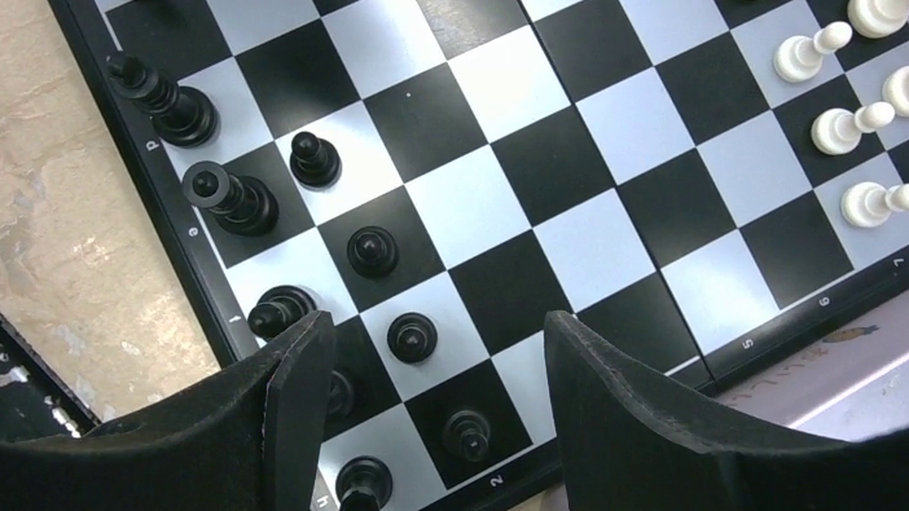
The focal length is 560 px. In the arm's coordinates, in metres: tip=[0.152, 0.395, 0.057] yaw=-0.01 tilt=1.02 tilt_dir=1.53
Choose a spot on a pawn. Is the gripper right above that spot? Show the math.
Pawn: pixel (870, 203)
Where the gripper would land: (435, 324)
Gap right in the picture ≈ 0.147 m
Gap up in the picture ≈ 0.039 m
Picture right, in the arm's axes = (cos(yaw), sin(yaw)) = (cos(-0.01), sin(-0.01)) = (1.000, -0.010)
Picture up, in the arm's axes = (-sin(yaw), cos(yaw)) = (0.010, 1.000)
Move = gap right × picture right + gap up × picture up = 0.147 × (1.000, -0.010) + 0.039 × (0.010, 1.000) = (0.147, 0.038) m
New position = tip + move = (0.152, 0.395) + (0.147, 0.038) = (0.299, 0.433) m
Length of the move = √(0.147² + 0.038²) = 0.152 m
Lined up (within 0.02 m)? 0.152 ≥ 0.02, so no
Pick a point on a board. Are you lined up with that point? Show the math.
Board: pixel (538, 88)
Where the gripper would land: (435, 324)
Gap right in the picture ≈ 0.035 m
Gap up in the picture ≈ 0.079 m
Picture right, in the arm's axes = (cos(yaw), sin(yaw)) = (cos(-0.01), sin(-0.01)) = (1.000, -0.010)
Picture up, in the arm's axes = (-sin(yaw), cos(yaw)) = (0.010, 1.000)
Move = gap right × picture right + gap up × picture up = 0.035 × (1.000, -0.010) + 0.079 × (0.010, 1.000) = (0.036, 0.079) m
New position = tip + move = (0.152, 0.395) + (0.036, 0.079) = (0.188, 0.474) m
Length of the move = √(0.036² + 0.079²) = 0.087 m
Lined up (within 0.02 m)? 0.087 ≥ 0.02, so no
